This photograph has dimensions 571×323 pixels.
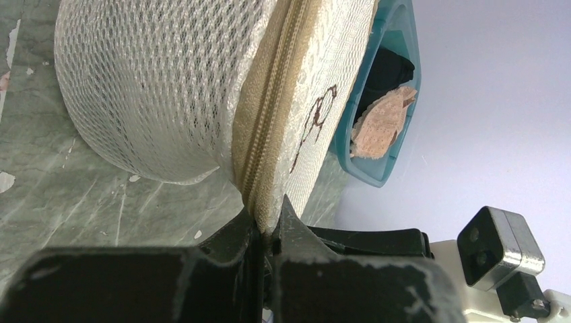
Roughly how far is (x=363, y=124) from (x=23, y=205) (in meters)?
0.47

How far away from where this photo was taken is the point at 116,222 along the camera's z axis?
226 mm

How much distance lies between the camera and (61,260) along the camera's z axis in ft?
0.11

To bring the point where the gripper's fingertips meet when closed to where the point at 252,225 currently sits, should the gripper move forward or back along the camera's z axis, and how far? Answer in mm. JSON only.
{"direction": "back", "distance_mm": 52}

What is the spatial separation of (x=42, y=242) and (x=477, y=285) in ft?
0.92

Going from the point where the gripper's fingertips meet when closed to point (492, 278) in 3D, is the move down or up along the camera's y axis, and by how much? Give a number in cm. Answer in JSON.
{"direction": "down", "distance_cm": 5.1}

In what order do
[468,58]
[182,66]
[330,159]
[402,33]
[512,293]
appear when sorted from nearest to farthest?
[182,66]
[512,293]
[402,33]
[330,159]
[468,58]

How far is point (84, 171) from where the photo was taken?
195 millimetres

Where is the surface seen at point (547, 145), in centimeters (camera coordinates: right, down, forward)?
(48.8, -3.3, 53.3)

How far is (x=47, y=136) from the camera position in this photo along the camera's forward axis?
6.76 inches

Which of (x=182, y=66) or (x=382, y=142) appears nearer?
(x=182, y=66)

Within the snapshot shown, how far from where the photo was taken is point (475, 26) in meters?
0.60

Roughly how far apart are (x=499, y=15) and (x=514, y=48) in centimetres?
7.8

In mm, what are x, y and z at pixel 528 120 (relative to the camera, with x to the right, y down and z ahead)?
(466, -82, 550)

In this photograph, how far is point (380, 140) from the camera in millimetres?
579

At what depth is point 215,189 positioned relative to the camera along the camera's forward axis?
30.9 cm

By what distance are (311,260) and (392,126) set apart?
588 millimetres

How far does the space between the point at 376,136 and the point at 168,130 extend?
1.637 ft

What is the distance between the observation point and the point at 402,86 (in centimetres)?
53.9

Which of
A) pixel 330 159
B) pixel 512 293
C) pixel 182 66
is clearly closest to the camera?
pixel 182 66

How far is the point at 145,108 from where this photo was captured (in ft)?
0.40

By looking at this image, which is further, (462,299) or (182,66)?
(462,299)

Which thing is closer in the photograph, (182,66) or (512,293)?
(182,66)

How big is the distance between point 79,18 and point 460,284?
0.26m

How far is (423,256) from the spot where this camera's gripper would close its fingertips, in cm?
11.8

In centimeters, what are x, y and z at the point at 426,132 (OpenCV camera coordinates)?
(31.2, -6.7, 63.6)

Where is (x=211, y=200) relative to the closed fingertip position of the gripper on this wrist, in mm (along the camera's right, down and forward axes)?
(-72, 22, 161)
